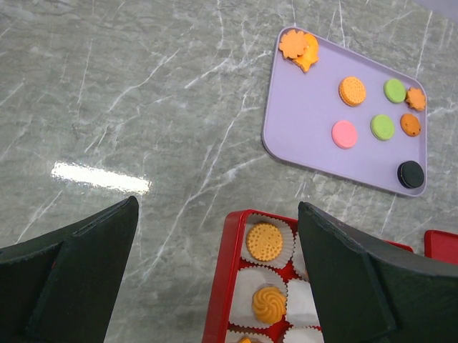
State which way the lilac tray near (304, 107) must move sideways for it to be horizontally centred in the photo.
left
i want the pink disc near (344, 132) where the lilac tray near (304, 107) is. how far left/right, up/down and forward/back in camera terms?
left: 66 millimetres; up: 37 millimetres; back: 10 millimetres
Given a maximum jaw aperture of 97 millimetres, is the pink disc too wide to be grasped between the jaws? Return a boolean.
false
